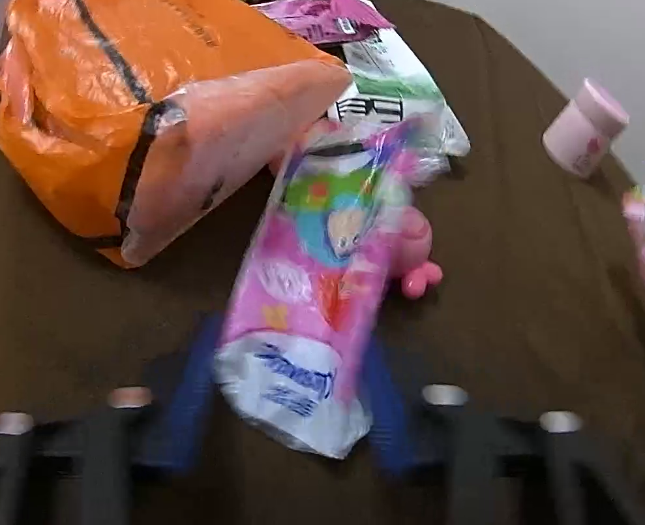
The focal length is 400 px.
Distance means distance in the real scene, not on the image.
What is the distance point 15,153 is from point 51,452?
0.09m

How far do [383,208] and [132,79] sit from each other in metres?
0.09

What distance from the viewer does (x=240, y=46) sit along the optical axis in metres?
0.13

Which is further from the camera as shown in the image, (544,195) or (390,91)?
(544,195)

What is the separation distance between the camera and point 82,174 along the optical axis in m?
0.10

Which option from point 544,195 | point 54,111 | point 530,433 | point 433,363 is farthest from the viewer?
point 544,195

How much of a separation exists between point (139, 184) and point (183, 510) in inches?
3.73

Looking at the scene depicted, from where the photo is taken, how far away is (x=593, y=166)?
0.862 feet

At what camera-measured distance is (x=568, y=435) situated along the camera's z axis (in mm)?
66

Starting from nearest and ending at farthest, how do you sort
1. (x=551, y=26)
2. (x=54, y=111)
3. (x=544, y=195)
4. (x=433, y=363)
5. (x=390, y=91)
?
1. (x=54, y=111)
2. (x=433, y=363)
3. (x=390, y=91)
4. (x=544, y=195)
5. (x=551, y=26)

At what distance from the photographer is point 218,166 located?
116 millimetres

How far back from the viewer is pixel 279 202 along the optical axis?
129mm

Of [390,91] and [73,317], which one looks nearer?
[73,317]

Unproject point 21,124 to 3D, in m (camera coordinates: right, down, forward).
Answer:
(-0.094, -0.042, 0.094)

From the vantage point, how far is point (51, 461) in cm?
6.0

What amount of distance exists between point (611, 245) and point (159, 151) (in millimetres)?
291

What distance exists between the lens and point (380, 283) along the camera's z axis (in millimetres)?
120

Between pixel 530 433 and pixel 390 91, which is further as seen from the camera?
pixel 390 91

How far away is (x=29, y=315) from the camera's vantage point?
0.344 ft

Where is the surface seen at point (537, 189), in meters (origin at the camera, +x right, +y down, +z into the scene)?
(0.146, -0.045, 0.239)

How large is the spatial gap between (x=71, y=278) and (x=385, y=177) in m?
0.11

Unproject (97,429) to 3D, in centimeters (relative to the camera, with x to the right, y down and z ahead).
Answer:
(-4.3, 3.4, 6.5)

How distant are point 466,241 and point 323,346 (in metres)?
0.11
